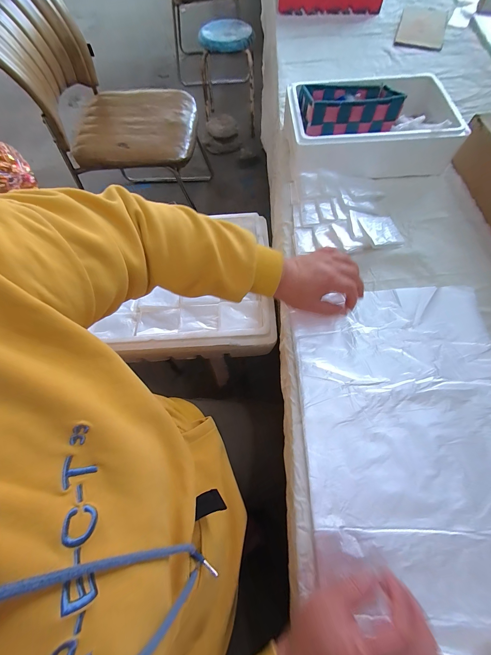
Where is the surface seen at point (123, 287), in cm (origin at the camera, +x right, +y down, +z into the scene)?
(-12.7, -4.2, 26.5)

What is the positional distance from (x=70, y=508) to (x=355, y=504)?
329 millimetres

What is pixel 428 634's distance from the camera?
0.762 ft

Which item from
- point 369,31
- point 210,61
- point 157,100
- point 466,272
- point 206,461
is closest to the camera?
point 206,461

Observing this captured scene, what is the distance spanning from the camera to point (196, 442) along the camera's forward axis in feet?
1.26

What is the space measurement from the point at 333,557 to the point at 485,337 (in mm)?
389

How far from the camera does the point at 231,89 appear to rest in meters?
1.57

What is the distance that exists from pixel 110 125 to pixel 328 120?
2.827 feet

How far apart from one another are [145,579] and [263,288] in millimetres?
320

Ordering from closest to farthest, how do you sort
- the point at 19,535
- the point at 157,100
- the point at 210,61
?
the point at 19,535 → the point at 157,100 → the point at 210,61

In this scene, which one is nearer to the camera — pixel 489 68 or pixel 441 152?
pixel 441 152

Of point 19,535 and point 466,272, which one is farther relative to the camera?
point 466,272

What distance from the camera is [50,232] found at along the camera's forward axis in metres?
0.20

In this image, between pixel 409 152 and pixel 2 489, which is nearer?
pixel 2 489

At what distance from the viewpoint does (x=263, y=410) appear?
0.52 m

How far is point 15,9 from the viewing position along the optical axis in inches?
29.52

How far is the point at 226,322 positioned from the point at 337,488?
0.33 metres

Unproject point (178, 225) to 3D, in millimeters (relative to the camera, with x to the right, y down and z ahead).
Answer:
(-79, -120, 300)

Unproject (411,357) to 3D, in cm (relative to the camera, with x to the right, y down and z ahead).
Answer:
(25.6, 4.6, 39.5)

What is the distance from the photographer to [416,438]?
1.176 feet

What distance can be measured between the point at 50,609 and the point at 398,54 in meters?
1.19

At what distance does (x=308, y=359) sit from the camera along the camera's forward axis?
1.315 ft

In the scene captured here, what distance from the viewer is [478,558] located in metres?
0.31
